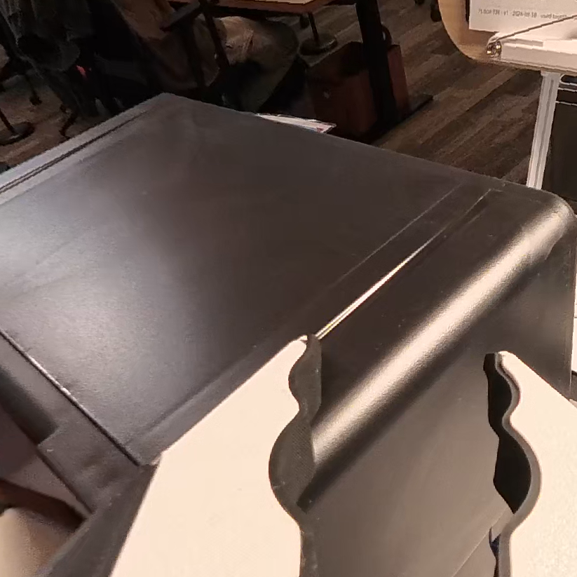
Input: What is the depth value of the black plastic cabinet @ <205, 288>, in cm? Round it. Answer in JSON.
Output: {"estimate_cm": 20}
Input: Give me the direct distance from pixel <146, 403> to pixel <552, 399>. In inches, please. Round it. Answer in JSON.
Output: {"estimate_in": 4}
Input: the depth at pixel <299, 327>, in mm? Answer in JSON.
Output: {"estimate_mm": 167}
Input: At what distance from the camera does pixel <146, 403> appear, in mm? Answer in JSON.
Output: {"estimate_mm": 161}
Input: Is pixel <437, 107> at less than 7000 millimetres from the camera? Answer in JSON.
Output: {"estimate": true}
